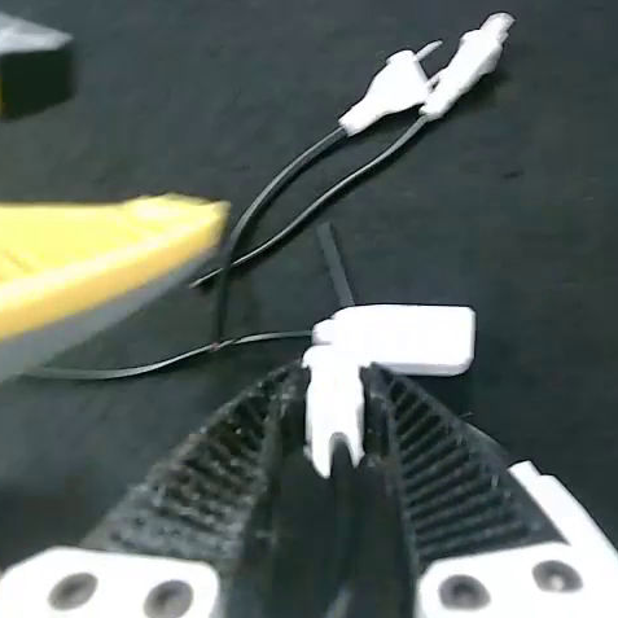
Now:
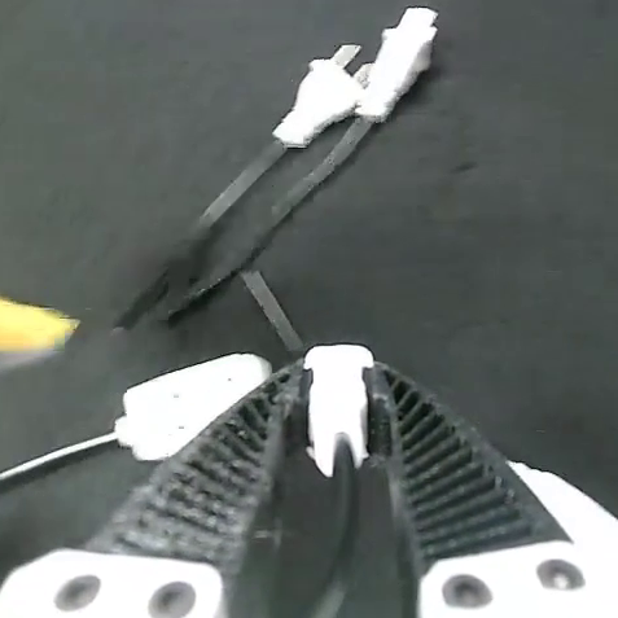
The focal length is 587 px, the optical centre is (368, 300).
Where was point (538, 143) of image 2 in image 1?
[589, 161]
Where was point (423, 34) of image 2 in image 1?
[496, 38]
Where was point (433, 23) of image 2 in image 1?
[507, 29]
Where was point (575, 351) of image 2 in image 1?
[597, 369]
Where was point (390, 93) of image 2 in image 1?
[453, 93]
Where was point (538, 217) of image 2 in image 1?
[579, 234]
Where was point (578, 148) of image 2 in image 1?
out of view
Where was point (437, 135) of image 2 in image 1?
[491, 139]
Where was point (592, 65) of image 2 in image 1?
out of view
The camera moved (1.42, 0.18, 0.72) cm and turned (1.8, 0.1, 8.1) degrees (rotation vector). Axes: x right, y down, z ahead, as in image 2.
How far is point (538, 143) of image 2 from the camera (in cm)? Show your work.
In image 1: (589, 161)
Lens distortion: small
Corrected for the turn = (589, 161) rotated by (-1.8, -0.1, -8.1) degrees = (566, 151)
Shift in x = 566 - 538 = 28 px
Pixels from centre = 566 - 368 = 198 px
Depth = (focal length · move right - pixels from centre · move ahead) / shift = (587 · 1.42 - 198 · 0.72) / 28 = (833.54 - 142.56) / 28 = 690.98 / 28 = 24.7 cm
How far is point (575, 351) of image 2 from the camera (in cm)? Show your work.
In image 1: (597, 369)
Lens distortion: small
Corrected for the turn = (597, 369) rotated by (-1.8, -0.1, -8.1) degrees = (605, 355)
Shift in x = 605 - 575 = 30 px
Pixels from centre = 605 - 368 = 237 px
Depth = (focal length · move right - pixels from centre · move ahead) / shift = (587 · 1.42 - 237 · 0.72) / 30 = (833.54 - 170.64) / 30 = 662.9 / 30 = 22.1 cm
